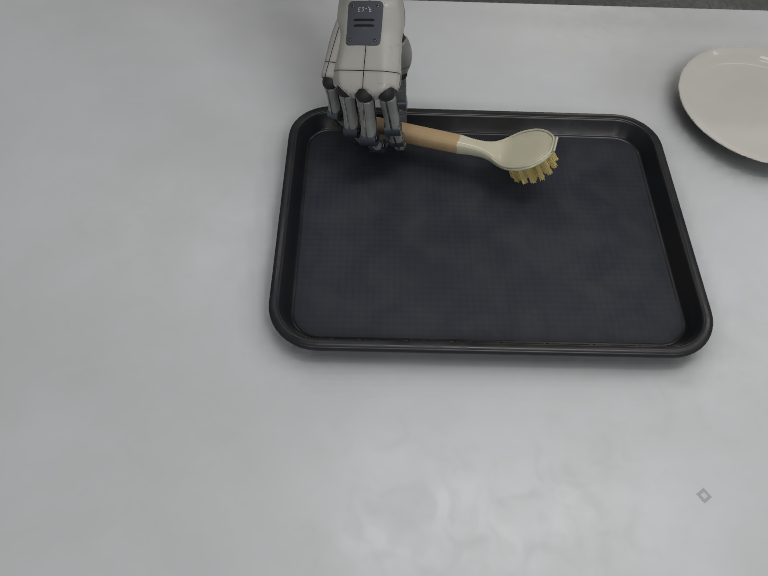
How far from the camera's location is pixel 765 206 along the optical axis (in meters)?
0.708

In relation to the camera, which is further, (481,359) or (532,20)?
(532,20)

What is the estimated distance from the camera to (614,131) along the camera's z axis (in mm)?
749

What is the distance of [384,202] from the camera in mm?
691

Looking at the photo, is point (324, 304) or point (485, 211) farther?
point (485, 211)

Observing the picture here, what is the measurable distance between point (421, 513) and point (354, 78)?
39.1 cm

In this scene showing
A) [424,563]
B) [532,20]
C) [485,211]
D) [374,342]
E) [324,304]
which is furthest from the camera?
[532,20]

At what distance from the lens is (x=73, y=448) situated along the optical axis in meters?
0.545

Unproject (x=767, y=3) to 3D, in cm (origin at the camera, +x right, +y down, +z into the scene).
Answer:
(125.3, -93.0, 215.9)

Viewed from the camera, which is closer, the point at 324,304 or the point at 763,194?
the point at 324,304

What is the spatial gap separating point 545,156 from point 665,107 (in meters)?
0.239

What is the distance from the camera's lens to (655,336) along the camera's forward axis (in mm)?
615

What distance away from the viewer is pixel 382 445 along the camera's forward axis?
555 mm

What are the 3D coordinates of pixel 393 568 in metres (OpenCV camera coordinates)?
(0.007, 0.214, 0.503)

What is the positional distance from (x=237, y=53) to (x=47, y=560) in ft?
1.941

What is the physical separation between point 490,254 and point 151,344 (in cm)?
33.4

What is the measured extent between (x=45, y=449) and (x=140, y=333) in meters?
0.123

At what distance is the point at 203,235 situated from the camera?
2.183 ft

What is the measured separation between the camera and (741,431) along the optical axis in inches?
22.48

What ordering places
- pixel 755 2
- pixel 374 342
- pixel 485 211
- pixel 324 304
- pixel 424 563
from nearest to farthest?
pixel 424 563 → pixel 374 342 → pixel 324 304 → pixel 485 211 → pixel 755 2

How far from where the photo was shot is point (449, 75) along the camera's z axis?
805 millimetres

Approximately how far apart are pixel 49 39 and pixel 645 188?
73.2 centimetres

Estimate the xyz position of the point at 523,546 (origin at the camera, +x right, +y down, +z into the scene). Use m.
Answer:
(0.109, 0.201, 0.515)
